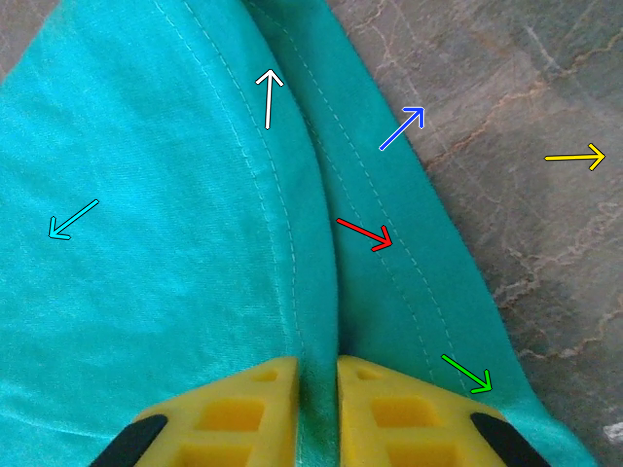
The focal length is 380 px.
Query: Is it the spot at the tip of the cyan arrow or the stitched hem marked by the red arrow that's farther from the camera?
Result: spot at the tip of the cyan arrow
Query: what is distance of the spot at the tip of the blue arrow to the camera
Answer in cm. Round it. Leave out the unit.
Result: 8
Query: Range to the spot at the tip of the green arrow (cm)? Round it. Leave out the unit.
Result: 8
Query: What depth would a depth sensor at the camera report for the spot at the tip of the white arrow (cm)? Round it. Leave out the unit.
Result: 9
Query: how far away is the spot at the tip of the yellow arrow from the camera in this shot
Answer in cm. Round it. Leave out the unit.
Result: 7
